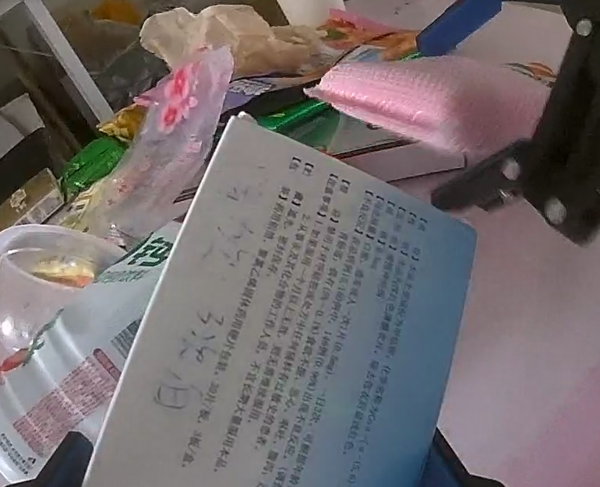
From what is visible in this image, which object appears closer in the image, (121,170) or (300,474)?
(300,474)

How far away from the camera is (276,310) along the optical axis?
0.098 m

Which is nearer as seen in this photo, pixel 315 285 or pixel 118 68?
pixel 315 285

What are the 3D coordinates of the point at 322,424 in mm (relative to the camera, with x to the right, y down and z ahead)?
(5, 37, 93)

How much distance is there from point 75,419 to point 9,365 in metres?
0.038

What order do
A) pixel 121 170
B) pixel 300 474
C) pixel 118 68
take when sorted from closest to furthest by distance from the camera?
pixel 300 474
pixel 121 170
pixel 118 68

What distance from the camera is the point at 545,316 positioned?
17.8cm

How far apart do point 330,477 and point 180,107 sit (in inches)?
9.06

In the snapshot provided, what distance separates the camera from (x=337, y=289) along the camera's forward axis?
0.104m

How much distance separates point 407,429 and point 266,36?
10.39 inches

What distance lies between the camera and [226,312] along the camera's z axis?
95 mm

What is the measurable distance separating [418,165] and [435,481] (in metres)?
0.198

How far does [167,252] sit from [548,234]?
0.560 ft

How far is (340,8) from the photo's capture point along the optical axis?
0.437 m

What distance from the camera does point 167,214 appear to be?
0.768 feet

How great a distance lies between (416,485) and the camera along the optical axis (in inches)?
3.81

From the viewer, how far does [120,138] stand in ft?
1.333

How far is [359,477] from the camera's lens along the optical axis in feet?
0.304

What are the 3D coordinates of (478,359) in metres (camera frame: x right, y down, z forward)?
(0.070, 0.042, 0.173)

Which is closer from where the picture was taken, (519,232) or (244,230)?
(244,230)

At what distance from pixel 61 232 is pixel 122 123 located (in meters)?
0.230

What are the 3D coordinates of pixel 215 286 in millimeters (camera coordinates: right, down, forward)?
(-17, 9, 96)

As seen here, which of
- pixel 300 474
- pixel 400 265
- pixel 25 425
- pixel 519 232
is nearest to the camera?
pixel 300 474
